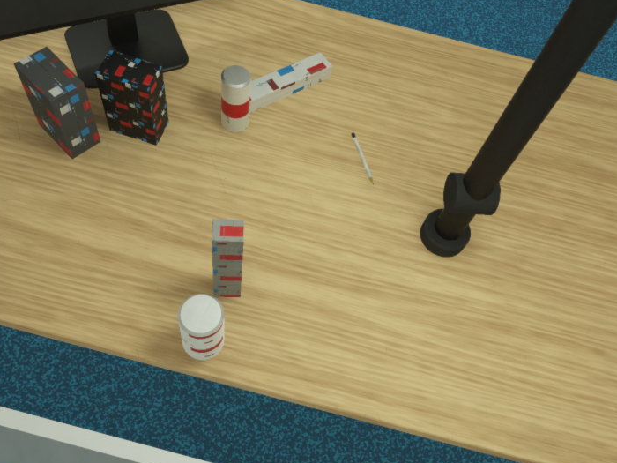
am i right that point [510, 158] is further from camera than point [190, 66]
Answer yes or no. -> No.
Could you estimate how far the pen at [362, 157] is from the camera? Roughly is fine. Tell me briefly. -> The pen at [362, 157] sits about 118 cm away.
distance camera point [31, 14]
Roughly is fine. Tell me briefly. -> 109 cm from the camera.
